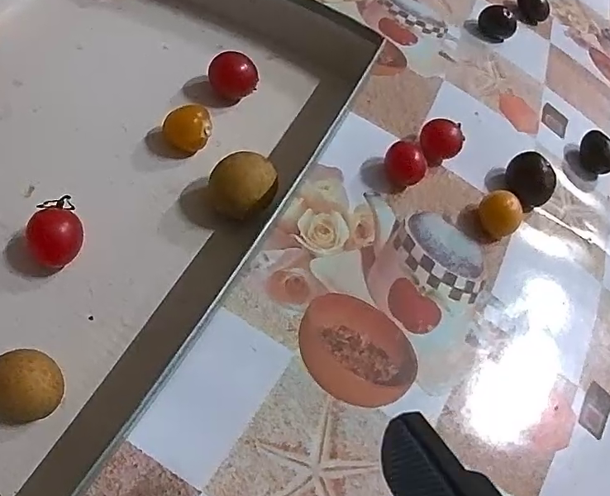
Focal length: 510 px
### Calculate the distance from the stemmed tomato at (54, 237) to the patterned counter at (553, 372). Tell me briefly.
Roughly 8.9 inches.

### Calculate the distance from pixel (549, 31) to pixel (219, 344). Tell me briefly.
Roughly 14.0 inches.

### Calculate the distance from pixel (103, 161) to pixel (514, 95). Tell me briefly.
Roughly 9.8 inches.

